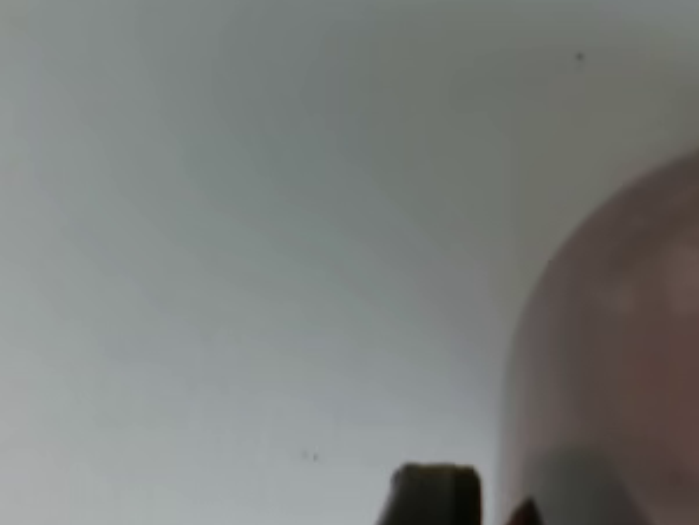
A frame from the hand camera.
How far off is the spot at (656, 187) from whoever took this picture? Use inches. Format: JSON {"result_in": 6.8}
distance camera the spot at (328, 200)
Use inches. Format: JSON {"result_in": 6.9}
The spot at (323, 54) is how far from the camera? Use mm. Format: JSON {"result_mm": 170}
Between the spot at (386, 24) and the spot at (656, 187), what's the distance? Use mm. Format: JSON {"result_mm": 39}
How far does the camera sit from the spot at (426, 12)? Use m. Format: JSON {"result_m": 0.168}
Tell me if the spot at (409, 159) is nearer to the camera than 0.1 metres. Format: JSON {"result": false}
